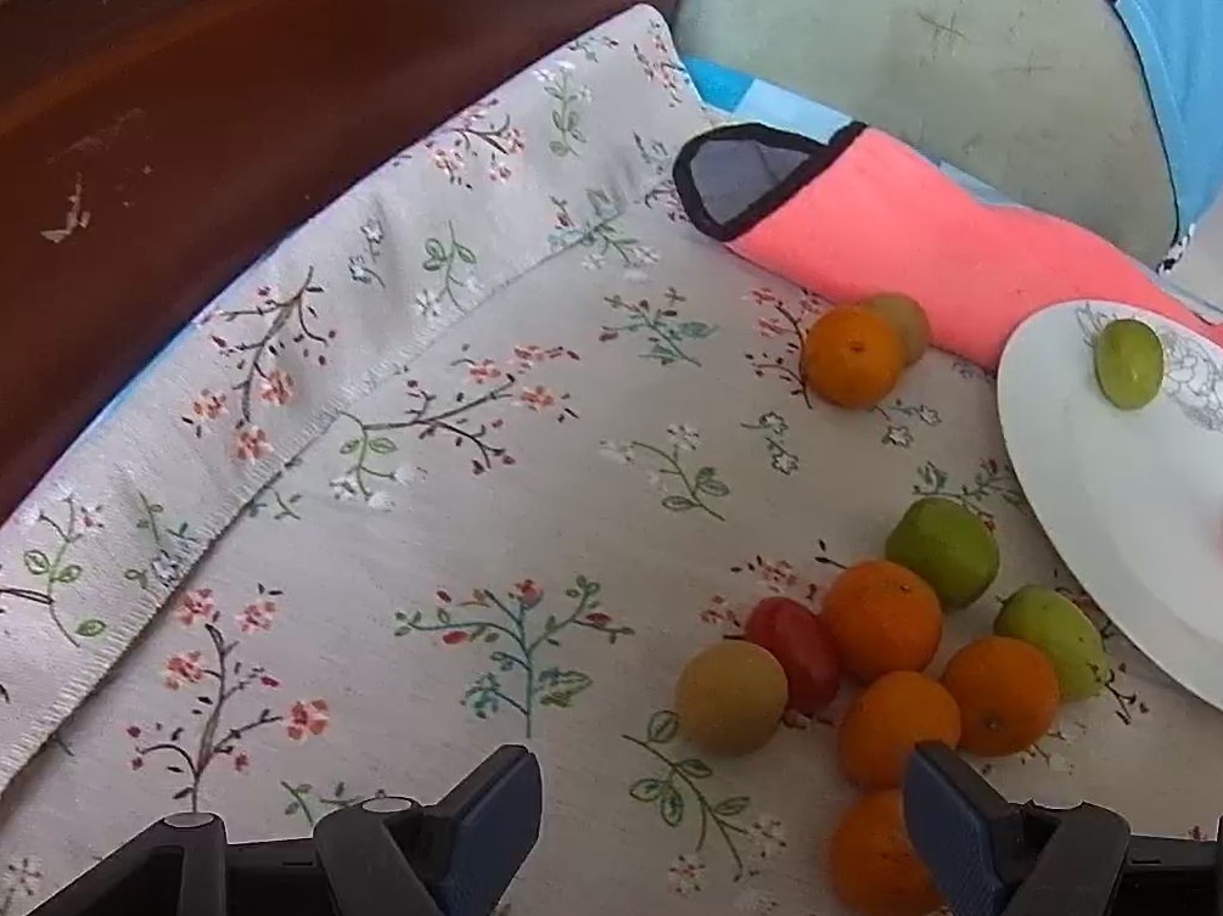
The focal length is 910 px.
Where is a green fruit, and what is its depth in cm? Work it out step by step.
Location: (938, 540)
Edges: (905, 513), (988, 584)
Size in pixels = sqrt((988 - 905)^2 + (584 - 513)^2) = 109 px
Actual size ≈ 3.1 cm
Depth = focal length * actual size / size in pixels = 910 * 3.1 / 109 = 25.9 cm
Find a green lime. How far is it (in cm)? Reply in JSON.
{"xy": [1127, 353], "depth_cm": 32.8}
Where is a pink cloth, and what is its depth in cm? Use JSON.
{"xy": [878, 222], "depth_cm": 33.2}
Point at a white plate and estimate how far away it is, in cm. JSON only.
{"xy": [1134, 496], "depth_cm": 30.9}
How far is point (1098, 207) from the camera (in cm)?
45.2
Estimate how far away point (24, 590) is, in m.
0.17
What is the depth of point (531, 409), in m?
0.27
